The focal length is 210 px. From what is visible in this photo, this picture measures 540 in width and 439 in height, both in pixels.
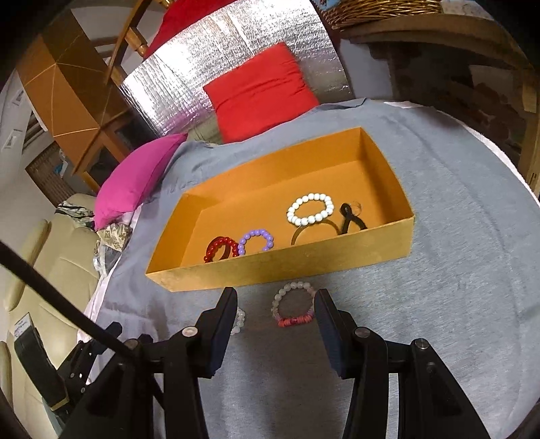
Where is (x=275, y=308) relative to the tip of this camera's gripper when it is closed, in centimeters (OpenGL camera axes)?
(0.2, -4.1, -9.1)

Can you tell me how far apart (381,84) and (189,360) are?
3.711 ft

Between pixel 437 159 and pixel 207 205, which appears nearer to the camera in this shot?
pixel 437 159

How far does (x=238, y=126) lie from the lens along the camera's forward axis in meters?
0.703

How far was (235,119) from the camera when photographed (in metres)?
0.704

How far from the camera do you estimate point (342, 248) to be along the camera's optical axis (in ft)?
0.593

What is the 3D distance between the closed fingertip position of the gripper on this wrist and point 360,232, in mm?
88

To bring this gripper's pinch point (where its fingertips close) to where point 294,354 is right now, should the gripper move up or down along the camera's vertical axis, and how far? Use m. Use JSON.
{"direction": "down", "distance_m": 0.078}

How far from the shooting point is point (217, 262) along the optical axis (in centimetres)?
22.0

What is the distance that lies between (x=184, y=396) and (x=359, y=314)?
0.175 metres

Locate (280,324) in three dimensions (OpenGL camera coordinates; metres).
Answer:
(0.007, -0.090, -0.202)

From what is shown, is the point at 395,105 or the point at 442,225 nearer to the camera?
the point at 442,225

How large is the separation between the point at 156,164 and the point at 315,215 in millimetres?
575

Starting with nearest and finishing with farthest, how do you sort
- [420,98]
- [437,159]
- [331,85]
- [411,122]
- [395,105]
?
1. [437,159]
2. [411,122]
3. [395,105]
4. [420,98]
5. [331,85]

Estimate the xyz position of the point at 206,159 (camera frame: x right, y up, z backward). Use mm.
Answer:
(-214, 253, -609)

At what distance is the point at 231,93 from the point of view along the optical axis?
69.1cm

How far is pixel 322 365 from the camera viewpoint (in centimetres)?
16.3

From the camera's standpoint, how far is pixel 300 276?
229mm

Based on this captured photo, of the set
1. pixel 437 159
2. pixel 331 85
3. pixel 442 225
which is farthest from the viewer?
pixel 331 85

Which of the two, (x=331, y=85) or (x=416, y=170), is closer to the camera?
(x=416, y=170)

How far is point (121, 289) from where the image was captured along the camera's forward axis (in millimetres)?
429

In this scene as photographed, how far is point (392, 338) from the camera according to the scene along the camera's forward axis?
0.149 metres

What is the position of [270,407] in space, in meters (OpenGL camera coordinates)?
(-0.003, -0.166, -0.154)

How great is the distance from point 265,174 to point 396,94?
2.947ft

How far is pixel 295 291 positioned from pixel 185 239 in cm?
26.0

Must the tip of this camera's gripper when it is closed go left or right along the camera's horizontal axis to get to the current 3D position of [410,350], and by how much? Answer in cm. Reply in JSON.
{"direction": "right", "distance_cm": 5.3}

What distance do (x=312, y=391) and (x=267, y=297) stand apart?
119mm
